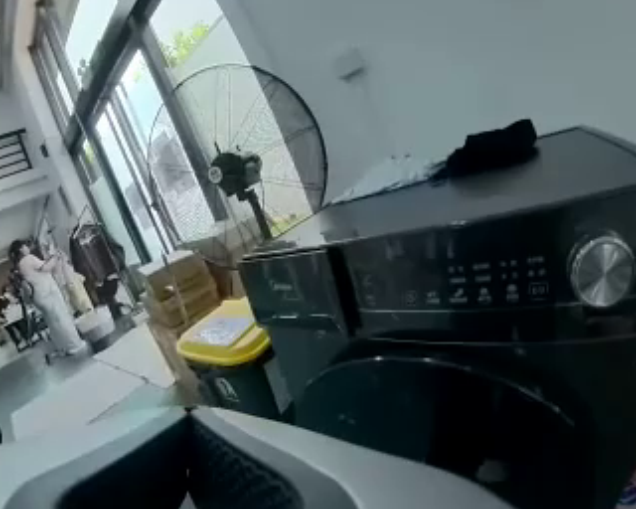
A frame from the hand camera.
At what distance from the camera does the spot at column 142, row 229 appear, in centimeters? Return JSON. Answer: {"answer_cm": 297.3}
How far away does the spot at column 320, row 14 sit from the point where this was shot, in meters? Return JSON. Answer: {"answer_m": 0.989}
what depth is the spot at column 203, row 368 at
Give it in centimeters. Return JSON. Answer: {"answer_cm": 94.2}
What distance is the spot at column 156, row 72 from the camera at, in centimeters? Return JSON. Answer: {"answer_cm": 183.9}
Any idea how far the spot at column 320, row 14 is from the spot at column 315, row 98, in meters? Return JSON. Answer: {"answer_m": 0.315}
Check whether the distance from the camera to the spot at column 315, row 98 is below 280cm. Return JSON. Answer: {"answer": true}
